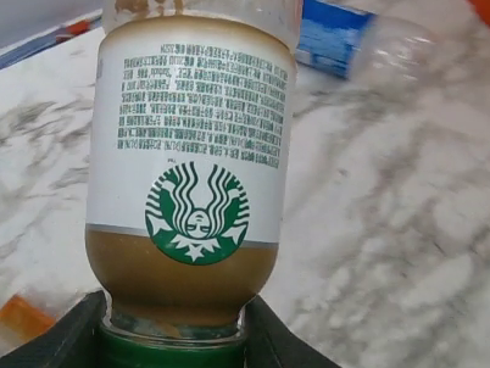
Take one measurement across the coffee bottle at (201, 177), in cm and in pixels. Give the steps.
Real size: about 4.9 cm
Opposite edges: (90, 167), (285, 185)
Size in pixels = sqrt((285 - 90)^2 + (185 - 167)^2) = 196 px
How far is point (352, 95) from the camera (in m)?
0.47
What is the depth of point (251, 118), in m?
0.11
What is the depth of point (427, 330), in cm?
38.4
